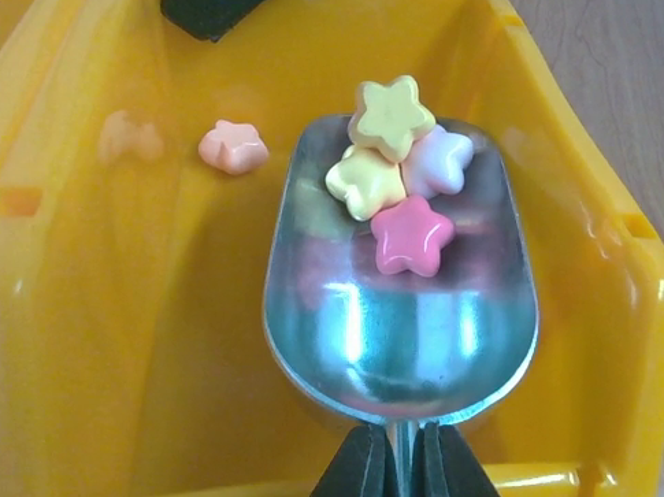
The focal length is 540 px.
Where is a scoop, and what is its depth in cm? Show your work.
Pixel: (401, 352)
Edge pixels: (275, 354), (531, 354)
Size in the image = 531 - 275 = 256 px
Real size ≈ 5.0 cm
Distance from the camera = focal length · real size / size in the image = 540 · 5.0 / 256 = 10.5 cm
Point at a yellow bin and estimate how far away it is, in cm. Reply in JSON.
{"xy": [147, 451], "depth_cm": 14.4}
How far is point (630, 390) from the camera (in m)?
0.10
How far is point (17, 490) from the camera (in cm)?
7.9
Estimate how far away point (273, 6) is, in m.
0.17
